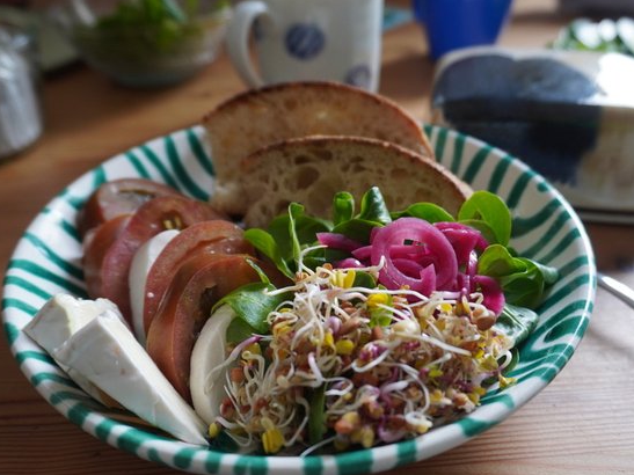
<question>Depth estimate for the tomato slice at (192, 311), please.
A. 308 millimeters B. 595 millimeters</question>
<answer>A. 308 millimeters</answer>
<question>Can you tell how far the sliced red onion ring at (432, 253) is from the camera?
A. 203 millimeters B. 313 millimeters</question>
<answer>B. 313 millimeters</answer>
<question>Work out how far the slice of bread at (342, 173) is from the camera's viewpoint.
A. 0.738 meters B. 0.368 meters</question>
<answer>B. 0.368 meters</answer>
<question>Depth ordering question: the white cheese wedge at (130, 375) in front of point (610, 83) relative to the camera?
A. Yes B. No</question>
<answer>A. Yes</answer>
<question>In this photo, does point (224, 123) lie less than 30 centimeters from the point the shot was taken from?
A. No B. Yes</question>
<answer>A. No</answer>
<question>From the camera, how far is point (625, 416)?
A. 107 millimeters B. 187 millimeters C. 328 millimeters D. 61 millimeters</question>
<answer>C. 328 millimeters</answer>
